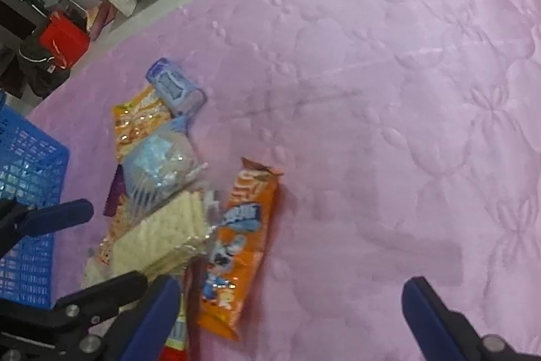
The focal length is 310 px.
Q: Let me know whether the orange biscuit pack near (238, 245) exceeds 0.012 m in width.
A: yes
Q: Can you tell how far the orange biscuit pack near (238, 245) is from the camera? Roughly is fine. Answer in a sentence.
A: Looking through the camera, the orange biscuit pack near (238, 245) is about 0.18 m away.
